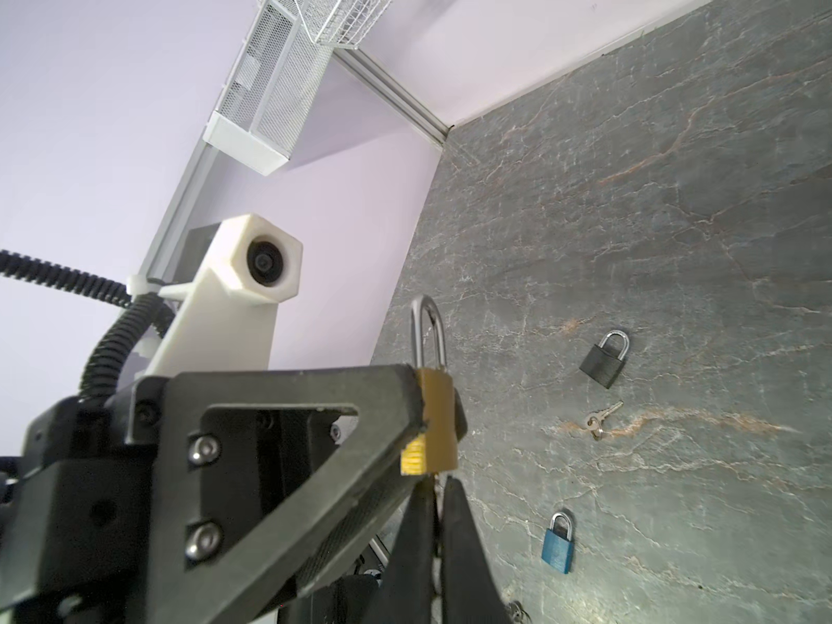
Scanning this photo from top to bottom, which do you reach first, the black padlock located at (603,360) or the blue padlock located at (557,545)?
The black padlock.

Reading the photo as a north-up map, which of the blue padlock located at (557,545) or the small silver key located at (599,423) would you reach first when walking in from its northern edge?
The small silver key.

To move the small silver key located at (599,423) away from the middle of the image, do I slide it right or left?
Right.

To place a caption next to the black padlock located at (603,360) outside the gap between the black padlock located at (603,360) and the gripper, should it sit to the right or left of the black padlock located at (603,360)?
Right.

